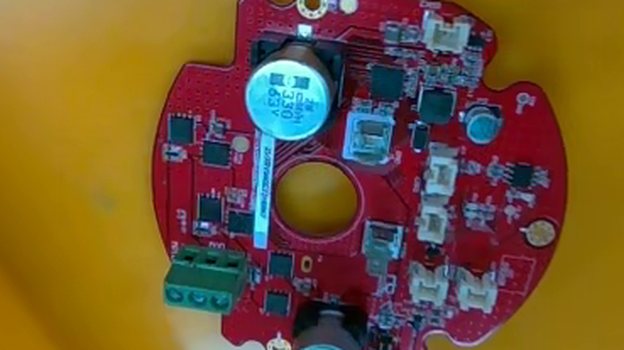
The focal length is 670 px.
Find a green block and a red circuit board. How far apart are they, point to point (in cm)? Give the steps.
Green block: pixel (205, 281), depth ≈ 14.5 cm
Red circuit board: pixel (492, 205), depth ≈ 14.3 cm
Offset in the image plane ≈ 6.4 cm
Depth offset = 14.5 - 14.3 = 0.2 cm
Total distance = √(offset in the image plane² + depth offset²) = √(6.4² + 0.2²) = 6.4 cm
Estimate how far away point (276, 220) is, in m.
0.150
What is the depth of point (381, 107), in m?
0.136
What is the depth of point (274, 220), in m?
0.150
